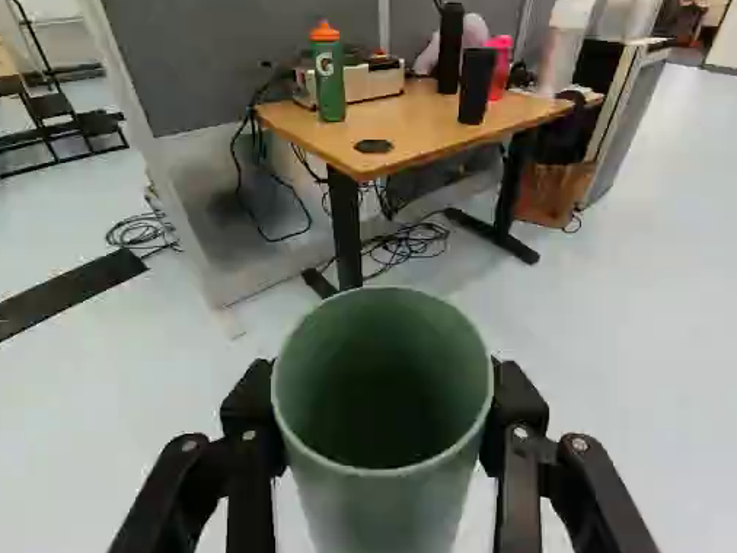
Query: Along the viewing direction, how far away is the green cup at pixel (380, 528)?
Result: 0.114m
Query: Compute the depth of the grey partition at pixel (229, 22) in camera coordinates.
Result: 0.986m
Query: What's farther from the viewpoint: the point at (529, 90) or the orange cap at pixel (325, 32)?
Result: the point at (529, 90)
